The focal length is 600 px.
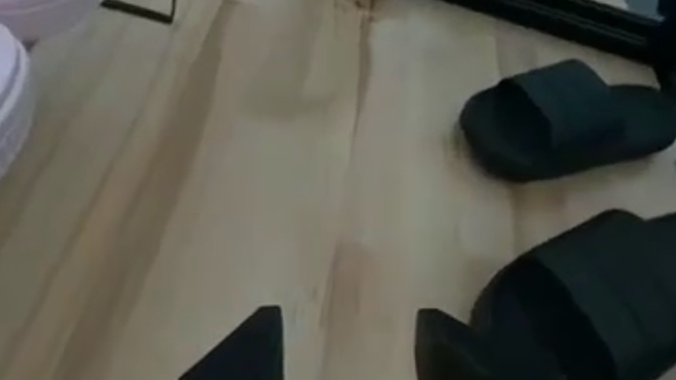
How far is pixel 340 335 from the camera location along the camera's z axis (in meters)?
0.362

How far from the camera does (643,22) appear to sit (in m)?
0.752

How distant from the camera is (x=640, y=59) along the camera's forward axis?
0.730m

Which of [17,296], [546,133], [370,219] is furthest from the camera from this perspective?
[546,133]

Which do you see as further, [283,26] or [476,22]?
[476,22]

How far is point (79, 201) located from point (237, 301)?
123 millimetres

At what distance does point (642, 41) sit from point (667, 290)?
446mm

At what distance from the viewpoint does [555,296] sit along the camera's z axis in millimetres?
373

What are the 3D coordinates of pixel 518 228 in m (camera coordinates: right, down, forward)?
(0.141, 0.031, 0.475)

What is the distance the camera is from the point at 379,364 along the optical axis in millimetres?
356

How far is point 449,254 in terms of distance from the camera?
433 millimetres

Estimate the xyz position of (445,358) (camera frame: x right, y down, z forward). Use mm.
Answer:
(16, 25, 87)

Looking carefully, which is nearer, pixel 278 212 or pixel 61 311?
pixel 61 311

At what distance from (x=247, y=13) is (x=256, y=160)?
0.195m

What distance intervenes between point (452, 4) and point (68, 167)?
474 mm

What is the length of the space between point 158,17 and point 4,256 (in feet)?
0.906

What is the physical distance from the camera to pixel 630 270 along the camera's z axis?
383 mm

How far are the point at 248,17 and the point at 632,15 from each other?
18.90 inches

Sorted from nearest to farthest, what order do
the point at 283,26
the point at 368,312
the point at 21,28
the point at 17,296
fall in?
the point at 21,28, the point at 17,296, the point at 368,312, the point at 283,26

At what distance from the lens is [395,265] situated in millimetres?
412

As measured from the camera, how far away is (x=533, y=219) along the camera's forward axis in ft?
1.599

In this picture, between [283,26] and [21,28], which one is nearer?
[21,28]

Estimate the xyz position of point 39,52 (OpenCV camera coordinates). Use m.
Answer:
(-0.233, -0.108, 0.457)
